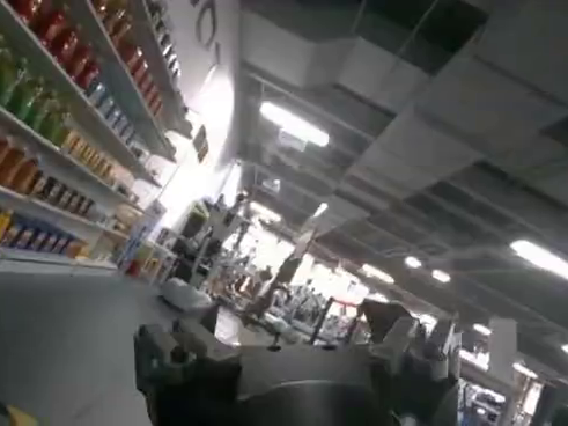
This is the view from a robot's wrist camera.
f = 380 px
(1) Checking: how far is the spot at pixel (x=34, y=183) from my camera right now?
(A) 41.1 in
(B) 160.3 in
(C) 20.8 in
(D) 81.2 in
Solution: (D) 81.2 in
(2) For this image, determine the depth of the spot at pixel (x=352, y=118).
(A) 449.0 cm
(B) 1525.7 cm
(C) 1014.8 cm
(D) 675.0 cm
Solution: (D) 675.0 cm
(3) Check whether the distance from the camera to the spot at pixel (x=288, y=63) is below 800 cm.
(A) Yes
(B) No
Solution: (A) Yes
